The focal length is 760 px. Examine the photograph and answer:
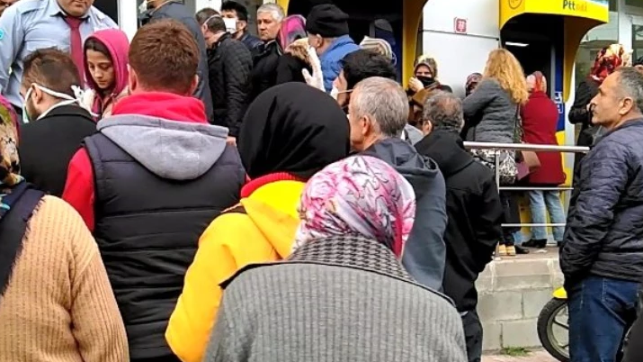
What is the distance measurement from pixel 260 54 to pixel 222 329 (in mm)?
4056

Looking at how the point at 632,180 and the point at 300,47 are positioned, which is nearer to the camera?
the point at 632,180

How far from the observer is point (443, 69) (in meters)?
9.19

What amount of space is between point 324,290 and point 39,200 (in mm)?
912

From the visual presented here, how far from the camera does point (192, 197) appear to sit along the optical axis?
2.40 meters

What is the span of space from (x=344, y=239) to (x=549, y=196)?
257 inches

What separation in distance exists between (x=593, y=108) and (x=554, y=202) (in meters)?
3.64

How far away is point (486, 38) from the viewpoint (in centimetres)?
953

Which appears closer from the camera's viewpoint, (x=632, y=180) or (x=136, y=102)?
(x=136, y=102)

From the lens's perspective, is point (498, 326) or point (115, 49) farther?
point (498, 326)

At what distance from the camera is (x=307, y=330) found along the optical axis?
1.59 metres

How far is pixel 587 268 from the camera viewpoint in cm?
414

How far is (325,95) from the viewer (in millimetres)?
2494

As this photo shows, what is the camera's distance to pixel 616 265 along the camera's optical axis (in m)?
4.07

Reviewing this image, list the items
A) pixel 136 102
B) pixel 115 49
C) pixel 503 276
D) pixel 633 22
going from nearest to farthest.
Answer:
pixel 136 102
pixel 115 49
pixel 503 276
pixel 633 22

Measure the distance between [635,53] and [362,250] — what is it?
35.7 feet

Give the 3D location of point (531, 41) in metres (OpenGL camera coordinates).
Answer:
(2.85, 1.89, -10.37)

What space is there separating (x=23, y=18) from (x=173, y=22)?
4.94ft

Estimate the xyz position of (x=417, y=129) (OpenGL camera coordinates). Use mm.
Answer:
(619, 335, -4930)

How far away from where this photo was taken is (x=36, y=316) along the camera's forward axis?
1.99 meters

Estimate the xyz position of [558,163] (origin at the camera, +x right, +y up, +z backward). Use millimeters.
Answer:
(2395, 181, -7814)

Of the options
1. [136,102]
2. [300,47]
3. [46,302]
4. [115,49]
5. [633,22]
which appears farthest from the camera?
[633,22]

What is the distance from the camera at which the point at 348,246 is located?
169 centimetres
